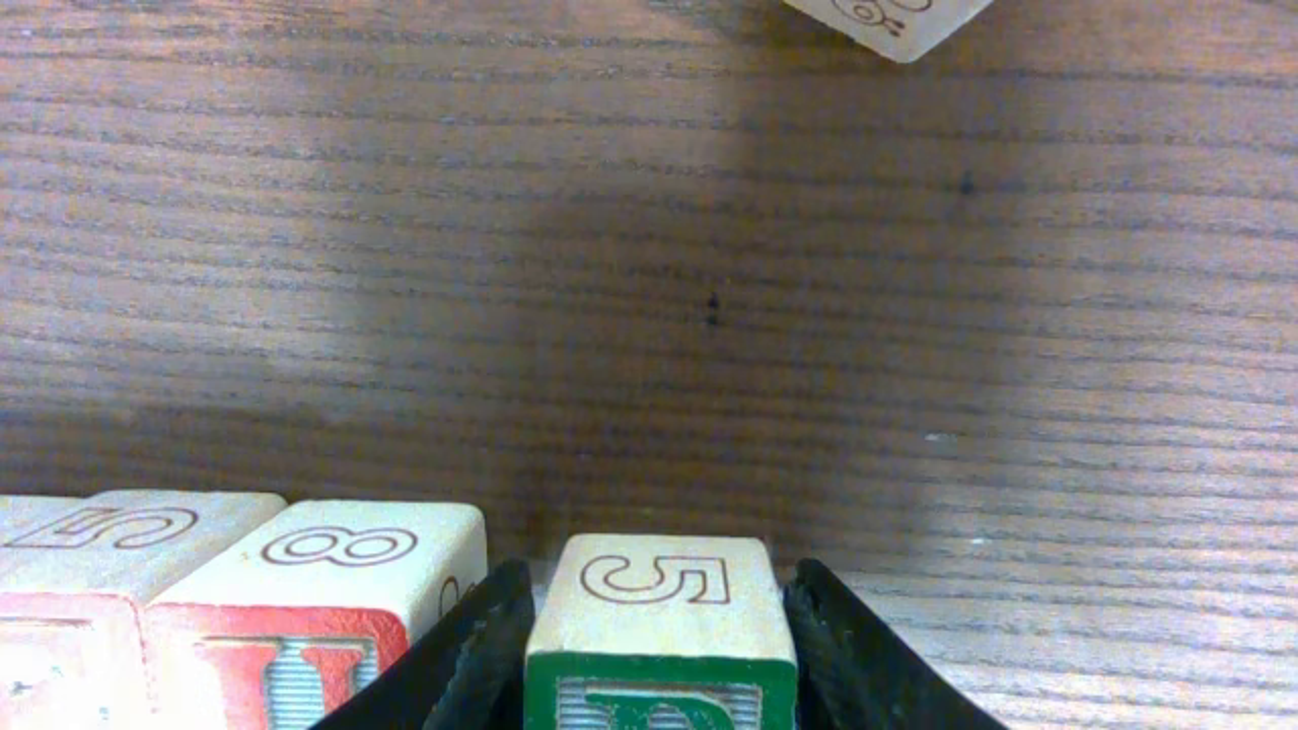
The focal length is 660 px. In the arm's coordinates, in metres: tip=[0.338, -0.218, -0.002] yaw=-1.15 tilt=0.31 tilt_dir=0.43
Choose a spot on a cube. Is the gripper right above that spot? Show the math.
Cube: pixel (92, 558)
Going straight down, the gripper lands at: (647, 598)
Gap right in the image ~ -0.067 m
Gap up in the image ~ 0.011 m
Image right, in the arm's axes = (cos(yaw), sin(yaw)) = (cos(-1.15), sin(-1.15)) = (0.408, -0.913)
Image up, in the arm's axes = (-sin(yaw), cos(yaw)) = (0.913, 0.408)
Move = gap right * image right + gap up * image up = -0.067 * (0.408, -0.913) + 0.011 * (0.913, 0.408) = (-0.017, 0.066) m
New position = tip + move = (0.338, -0.218) + (-0.017, 0.066) = (0.321, -0.152) m
Length of the move = sqrt((-0.017)**2 + 0.066**2) = 0.068 m
Lined up (within 0.02 m)? 0.068 >= 0.02, so no
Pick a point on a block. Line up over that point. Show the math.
Block: pixel (660, 645)
Going straight down, the gripper lands at: (647, 598)
Gap right in the image ~ 0.001 m
Gap up in the image ~ 0.008 m, after correcting for the viewing angle (in raw pixels, the point is below the landing spot)
Image right, in the arm's axes = (cos(yaw), sin(yaw)) = (cos(-1.15), sin(-1.15)) = (0.408, -0.913)
Image up, in the arm's axes = (-sin(yaw), cos(yaw)) = (0.913, 0.408)
Move = gap right * image right + gap up * image up = 0.001 * (0.408, -0.913) + 0.008 * (0.913, 0.408) = (0.008, 0.002) m
New position = tip + move = (0.338, -0.218) + (0.008, 0.002) = (0.346, -0.216) m
Length of the move = sqrt(0.008**2 + 0.002**2) = 0.008 m
Already lined up (within 0.02 m)? 0.008 < 0.02, so yes
